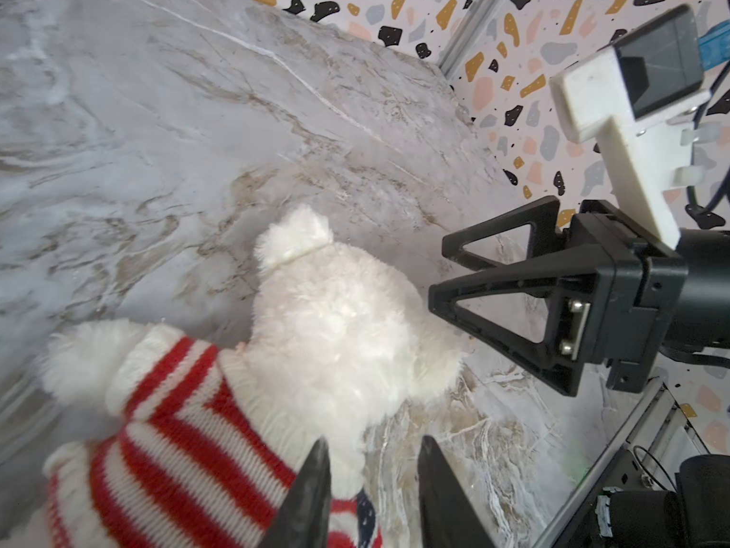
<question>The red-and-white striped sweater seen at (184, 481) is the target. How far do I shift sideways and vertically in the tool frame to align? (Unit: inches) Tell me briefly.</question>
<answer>Move 2.9 inches left and 1.5 inches down.</answer>
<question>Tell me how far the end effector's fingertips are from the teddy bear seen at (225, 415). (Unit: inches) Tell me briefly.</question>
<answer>Around 3.3 inches to the teddy bear.</answer>
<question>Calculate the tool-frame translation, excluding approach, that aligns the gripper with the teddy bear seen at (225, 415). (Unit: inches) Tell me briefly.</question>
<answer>You'd move 2.6 inches left and 1.2 inches down.</answer>
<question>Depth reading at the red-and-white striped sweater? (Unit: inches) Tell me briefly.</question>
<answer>The red-and-white striped sweater sits about 5.0 inches away.</answer>
